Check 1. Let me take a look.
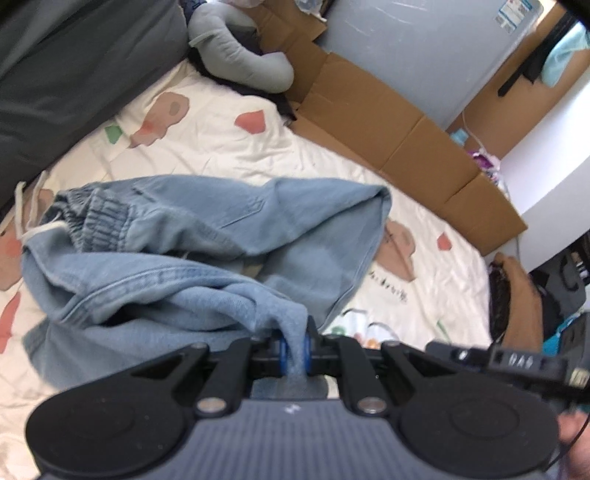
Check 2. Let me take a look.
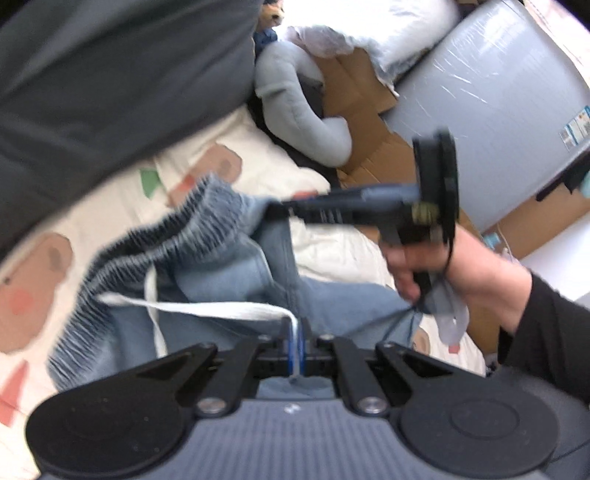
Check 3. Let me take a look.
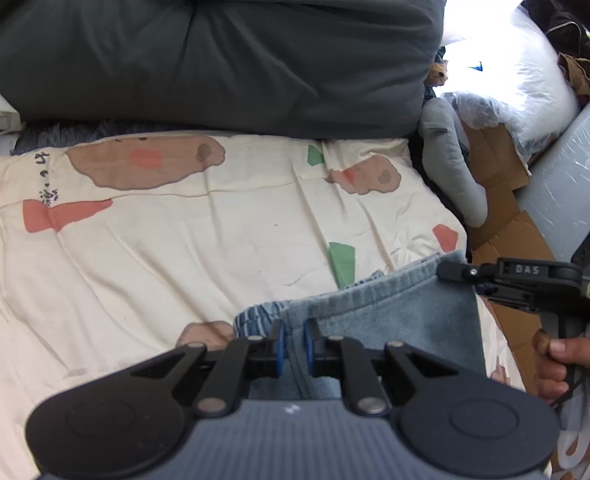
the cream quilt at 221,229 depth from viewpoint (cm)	26
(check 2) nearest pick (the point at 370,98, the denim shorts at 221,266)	denim shorts at 221,266
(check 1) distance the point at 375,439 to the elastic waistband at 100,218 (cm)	25
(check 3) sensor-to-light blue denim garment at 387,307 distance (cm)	20
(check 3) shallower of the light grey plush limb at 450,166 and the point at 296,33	point at 296,33
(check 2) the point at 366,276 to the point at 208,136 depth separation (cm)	13
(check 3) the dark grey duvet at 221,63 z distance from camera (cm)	26
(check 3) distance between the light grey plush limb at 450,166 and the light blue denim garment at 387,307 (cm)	42
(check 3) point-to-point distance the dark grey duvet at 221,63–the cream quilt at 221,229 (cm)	21
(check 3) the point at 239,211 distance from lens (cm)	29
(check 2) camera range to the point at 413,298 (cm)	24
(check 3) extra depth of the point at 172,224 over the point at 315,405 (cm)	18
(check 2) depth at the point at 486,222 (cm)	59
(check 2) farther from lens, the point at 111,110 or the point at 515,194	point at 515,194
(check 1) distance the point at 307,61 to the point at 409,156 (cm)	38
